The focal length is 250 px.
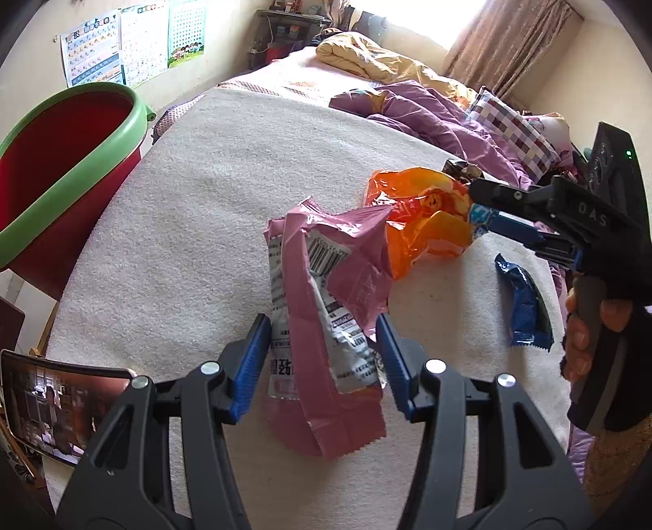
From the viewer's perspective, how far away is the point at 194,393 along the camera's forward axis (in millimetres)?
60

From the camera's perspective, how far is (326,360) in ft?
0.317

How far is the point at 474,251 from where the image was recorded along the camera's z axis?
22.8cm

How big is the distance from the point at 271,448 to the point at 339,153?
0.257 metres

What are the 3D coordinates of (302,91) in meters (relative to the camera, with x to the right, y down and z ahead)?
(-0.101, -0.766, 0.977)

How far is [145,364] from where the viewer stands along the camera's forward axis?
0.355 feet

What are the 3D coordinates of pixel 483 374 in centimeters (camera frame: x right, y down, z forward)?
(13.2, 9.6, 16.0)

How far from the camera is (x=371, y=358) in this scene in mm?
101

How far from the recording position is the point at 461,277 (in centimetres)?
20.4

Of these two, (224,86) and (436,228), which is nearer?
(436,228)

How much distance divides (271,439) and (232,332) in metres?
0.066

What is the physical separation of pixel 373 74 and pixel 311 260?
1688mm

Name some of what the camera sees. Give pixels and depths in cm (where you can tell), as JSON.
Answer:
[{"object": "bag", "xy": [424, 220], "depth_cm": 17.3}, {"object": "pink wrapper", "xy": [321, 326], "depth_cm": 9.9}, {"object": "phone", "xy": [61, 407]}, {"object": "blue wrapper", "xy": [523, 306], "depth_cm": 16.7}, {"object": "white cloth-covered table", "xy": [212, 195], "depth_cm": 17.7}]

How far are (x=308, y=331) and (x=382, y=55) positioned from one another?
1925 mm

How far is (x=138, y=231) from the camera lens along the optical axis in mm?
145

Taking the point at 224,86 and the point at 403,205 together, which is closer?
the point at 403,205

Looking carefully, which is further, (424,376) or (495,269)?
(495,269)

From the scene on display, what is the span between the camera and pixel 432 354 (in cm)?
15.9
